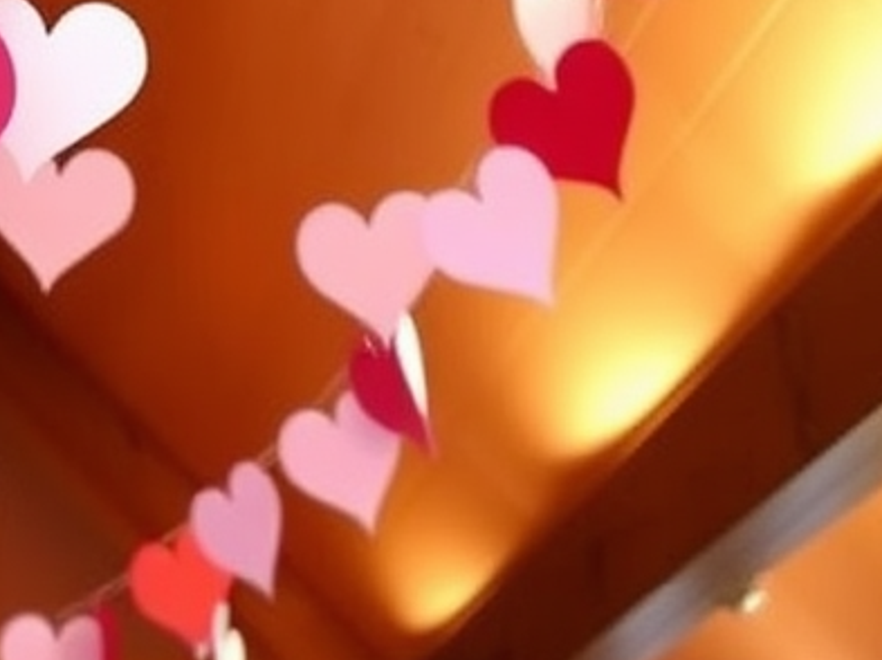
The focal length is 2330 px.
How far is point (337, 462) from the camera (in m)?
2.527
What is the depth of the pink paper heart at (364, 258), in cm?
213.5
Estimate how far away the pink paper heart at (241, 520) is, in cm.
263.7
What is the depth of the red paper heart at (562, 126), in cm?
196.9
